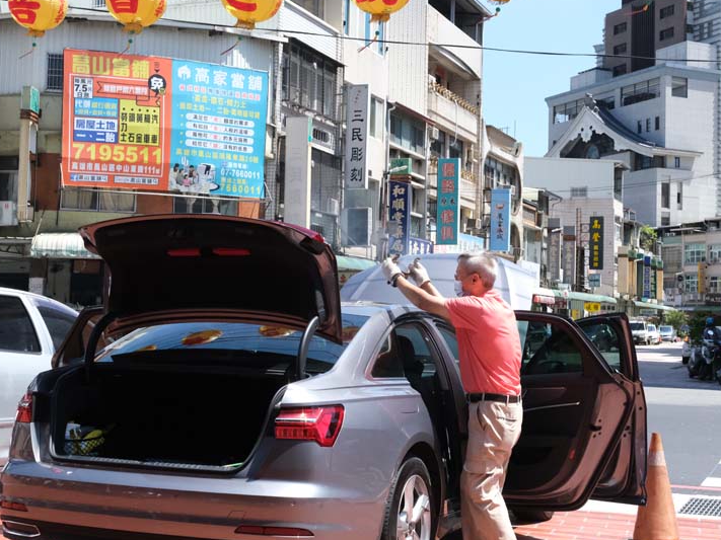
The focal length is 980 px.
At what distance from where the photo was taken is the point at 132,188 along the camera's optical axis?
83.4 ft

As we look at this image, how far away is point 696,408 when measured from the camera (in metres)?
16.7

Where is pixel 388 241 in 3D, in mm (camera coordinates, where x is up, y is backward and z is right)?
(954, -32791, 950)

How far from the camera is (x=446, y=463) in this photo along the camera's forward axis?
5.30 m

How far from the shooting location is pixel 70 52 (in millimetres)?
25328

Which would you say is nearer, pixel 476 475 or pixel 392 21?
pixel 476 475

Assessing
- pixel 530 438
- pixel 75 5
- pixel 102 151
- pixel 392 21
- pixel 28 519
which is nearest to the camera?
pixel 28 519

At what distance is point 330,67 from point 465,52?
14.9 metres

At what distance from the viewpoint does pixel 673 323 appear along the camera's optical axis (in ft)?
250

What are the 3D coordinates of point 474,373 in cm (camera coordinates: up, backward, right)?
(-54, -509, 59)

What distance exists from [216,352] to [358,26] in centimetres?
2997

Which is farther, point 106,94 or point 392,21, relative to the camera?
point 392,21

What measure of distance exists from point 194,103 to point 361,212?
6824 millimetres

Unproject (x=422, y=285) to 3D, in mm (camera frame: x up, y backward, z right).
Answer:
(-80, -5183, 327)

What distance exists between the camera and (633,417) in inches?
233

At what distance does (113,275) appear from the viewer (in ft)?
17.9

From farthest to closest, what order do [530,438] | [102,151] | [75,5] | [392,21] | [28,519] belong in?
[392,21], [75,5], [102,151], [530,438], [28,519]

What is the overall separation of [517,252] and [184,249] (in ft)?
161

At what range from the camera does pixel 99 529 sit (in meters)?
4.35

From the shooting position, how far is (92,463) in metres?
4.51

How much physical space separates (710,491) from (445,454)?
15.0 feet

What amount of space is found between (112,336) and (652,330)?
6065 cm

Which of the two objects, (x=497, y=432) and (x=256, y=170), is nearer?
(x=497, y=432)
